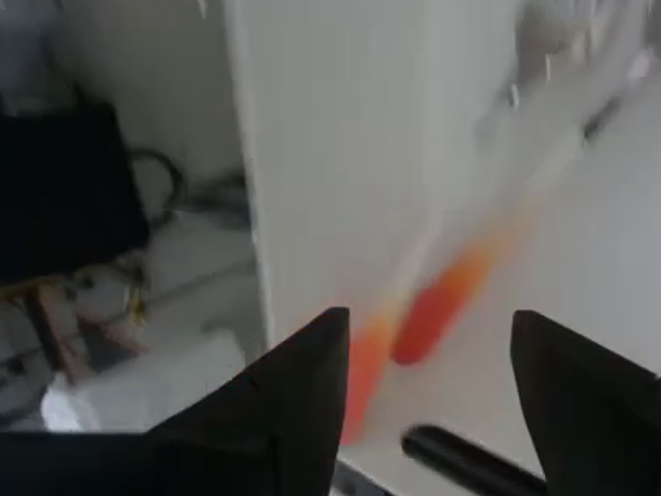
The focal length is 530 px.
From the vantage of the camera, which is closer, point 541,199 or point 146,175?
point 541,199

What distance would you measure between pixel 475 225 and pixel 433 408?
0.070m

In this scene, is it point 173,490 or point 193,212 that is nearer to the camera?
point 173,490

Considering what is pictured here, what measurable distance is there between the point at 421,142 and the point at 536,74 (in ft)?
0.166

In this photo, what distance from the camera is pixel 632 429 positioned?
0.200ft

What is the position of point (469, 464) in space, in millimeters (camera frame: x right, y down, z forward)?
(45, 71, 168)

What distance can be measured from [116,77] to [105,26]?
171 mm

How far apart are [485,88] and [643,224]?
6.9 centimetres

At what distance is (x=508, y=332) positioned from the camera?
20.2cm

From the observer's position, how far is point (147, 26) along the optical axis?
69.79 inches

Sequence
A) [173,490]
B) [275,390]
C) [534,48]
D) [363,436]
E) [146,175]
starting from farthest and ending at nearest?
[146,175] > [363,436] > [534,48] > [275,390] > [173,490]

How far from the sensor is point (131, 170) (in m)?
2.125

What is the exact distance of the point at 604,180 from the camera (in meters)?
0.161

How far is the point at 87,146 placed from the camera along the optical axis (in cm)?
204.6

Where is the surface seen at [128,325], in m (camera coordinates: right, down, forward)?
(-1.004, 0.389, 2.778)

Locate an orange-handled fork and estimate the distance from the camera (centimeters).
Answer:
(430,312), 19.5 centimeters

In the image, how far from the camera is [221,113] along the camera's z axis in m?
1.674

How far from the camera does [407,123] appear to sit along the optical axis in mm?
192
